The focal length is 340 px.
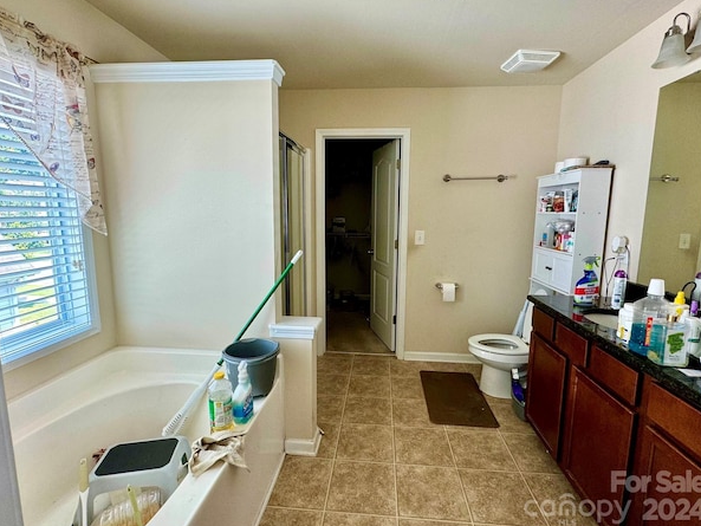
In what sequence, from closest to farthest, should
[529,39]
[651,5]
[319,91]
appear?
[651,5] < [529,39] < [319,91]

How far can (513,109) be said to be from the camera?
278 cm

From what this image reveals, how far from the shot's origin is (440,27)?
1899mm

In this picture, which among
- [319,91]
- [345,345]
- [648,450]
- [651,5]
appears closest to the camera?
[648,450]

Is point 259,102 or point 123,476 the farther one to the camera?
point 259,102

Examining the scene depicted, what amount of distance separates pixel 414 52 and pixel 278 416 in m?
2.35

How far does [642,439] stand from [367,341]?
8.39ft

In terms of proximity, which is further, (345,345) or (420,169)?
(345,345)

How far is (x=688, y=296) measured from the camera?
161cm

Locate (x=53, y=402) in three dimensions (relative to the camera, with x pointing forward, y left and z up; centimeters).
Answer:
(160, 136, -64)

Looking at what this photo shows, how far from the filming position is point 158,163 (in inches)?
74.0

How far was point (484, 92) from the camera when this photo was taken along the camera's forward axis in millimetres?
2776

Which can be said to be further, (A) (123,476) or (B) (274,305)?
(B) (274,305)

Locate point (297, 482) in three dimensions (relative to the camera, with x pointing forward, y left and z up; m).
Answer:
(1.77, 0.27, -1.12)

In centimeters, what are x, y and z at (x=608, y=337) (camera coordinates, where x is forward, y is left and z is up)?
(141, -107, -31)

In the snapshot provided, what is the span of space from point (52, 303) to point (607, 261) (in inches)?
123

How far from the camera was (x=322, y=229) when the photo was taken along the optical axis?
308 centimetres

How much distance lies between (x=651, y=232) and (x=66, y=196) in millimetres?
3036

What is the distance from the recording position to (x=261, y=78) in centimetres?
174

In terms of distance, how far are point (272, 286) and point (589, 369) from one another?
1566 millimetres

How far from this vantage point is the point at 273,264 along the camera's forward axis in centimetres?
188

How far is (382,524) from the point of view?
1536 millimetres

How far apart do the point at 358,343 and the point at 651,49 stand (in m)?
3.07
